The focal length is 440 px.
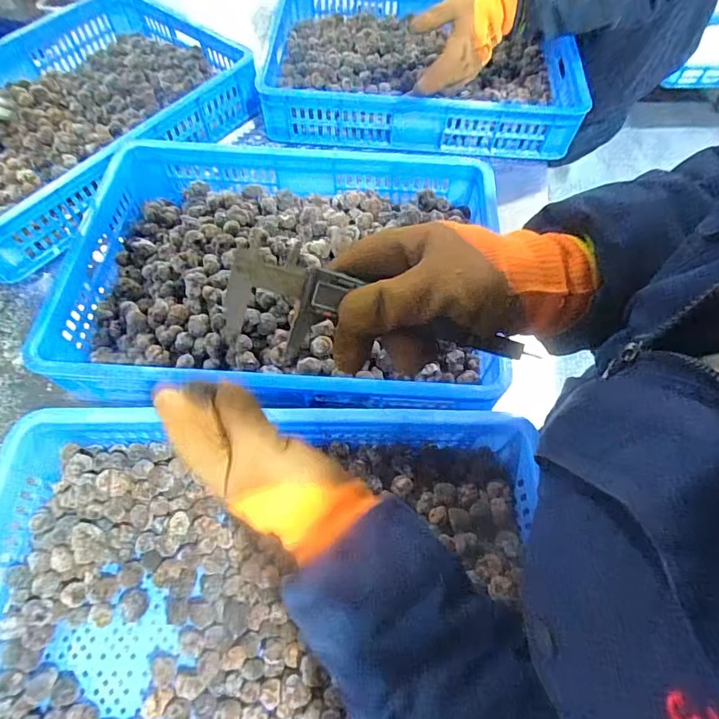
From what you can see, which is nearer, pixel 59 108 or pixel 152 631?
pixel 152 631

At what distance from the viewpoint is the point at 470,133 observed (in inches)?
31.86

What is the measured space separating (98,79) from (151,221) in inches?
14.93

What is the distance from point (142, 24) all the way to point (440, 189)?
0.73 metres

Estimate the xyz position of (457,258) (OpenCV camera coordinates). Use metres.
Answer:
(0.059, -0.060, 0.266)

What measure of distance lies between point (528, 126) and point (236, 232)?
551 millimetres

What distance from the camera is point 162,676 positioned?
0.44 meters

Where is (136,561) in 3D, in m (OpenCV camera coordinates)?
(-0.249, 0.226, 0.497)

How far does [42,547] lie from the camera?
0.49m

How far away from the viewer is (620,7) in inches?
27.12

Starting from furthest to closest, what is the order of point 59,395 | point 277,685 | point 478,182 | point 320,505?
1. point 478,182
2. point 59,395
3. point 277,685
4. point 320,505

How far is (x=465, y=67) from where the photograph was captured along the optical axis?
0.69 m

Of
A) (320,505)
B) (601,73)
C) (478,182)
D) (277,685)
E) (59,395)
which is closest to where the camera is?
(320,505)

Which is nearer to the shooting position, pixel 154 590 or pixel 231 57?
pixel 154 590

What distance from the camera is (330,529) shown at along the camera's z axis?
304 millimetres

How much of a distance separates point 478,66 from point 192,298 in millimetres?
567

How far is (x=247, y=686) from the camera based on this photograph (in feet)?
1.46

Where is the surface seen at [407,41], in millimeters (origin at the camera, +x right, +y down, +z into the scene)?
(99, -652, 912)

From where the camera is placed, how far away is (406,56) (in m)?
0.90

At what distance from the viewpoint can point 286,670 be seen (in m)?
0.45

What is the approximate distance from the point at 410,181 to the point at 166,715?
751 millimetres

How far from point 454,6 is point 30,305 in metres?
0.79

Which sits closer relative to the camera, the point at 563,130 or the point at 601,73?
the point at 563,130
